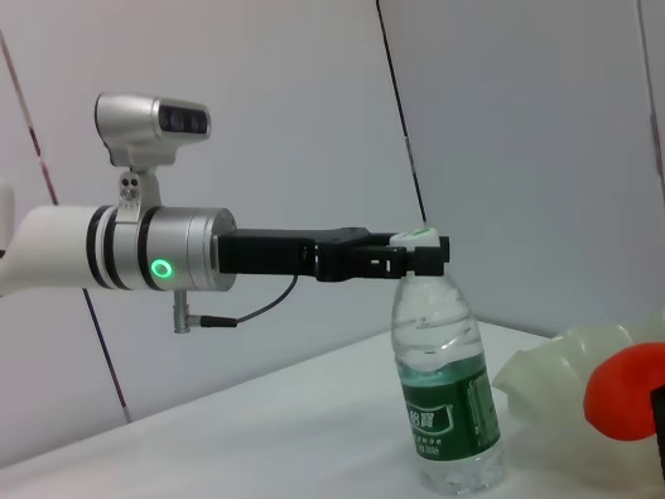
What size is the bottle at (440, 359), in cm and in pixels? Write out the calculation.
True span ≈ 15.2 cm
Edge pixels: (423, 277), (468, 493)
Span in pixels = √((468 - 423)² + (493 - 277)²) = 221 px
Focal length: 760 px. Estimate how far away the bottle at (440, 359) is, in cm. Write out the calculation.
Distance = focal length · true span / span in pixels = 760 · 15.2 / 221 = 52.3 cm
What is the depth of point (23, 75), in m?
0.750
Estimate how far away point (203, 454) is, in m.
0.706
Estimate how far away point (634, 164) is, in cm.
63.1
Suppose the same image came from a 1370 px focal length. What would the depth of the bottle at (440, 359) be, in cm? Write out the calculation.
Distance = focal length · true span / span in pixels = 1370 · 15.2 / 221 = 94.2 cm
